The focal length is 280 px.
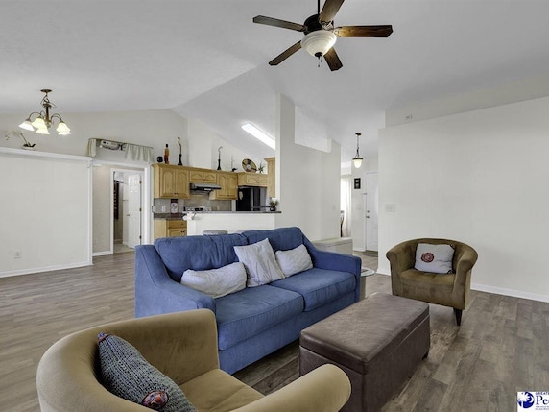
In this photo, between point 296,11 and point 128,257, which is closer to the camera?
point 296,11

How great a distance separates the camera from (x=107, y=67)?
3.14 m

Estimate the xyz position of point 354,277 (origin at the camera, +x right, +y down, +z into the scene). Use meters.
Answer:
(0.82, 0.73, 2.92)

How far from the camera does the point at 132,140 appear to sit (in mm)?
6237

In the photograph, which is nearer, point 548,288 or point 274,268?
point 274,268

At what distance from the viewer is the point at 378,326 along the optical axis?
68.6 inches

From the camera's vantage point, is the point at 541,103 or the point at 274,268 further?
the point at 541,103

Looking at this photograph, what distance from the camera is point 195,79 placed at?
4124 mm

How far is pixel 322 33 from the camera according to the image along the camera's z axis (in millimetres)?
2168

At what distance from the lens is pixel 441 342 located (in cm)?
245

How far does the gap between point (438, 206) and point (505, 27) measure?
2.29 m

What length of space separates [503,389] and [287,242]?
2029 millimetres

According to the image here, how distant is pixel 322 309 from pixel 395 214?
2759 millimetres

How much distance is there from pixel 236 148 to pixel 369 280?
5.31 meters

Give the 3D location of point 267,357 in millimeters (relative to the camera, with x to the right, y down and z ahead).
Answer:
(-58, 1185, 2206)

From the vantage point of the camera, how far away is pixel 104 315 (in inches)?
118

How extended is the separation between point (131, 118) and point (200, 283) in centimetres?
549

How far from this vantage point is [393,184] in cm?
471

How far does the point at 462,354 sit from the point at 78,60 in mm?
4415

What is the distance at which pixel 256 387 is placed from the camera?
5.97ft

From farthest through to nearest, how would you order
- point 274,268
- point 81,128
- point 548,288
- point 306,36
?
point 81,128 → point 548,288 → point 274,268 → point 306,36

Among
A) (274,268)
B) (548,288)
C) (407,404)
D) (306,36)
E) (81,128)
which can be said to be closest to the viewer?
(407,404)

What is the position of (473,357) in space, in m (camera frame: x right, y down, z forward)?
(1.54, 1.17, 2.21)
